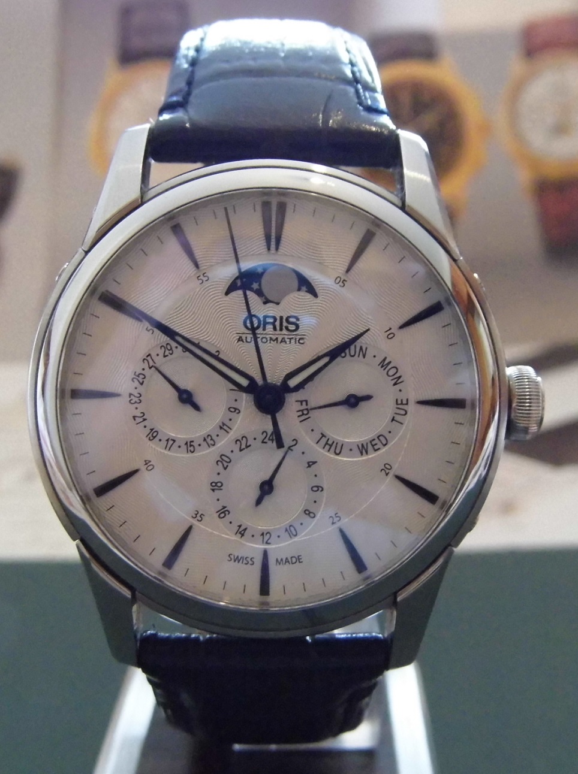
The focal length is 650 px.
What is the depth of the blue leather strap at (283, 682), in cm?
8.0
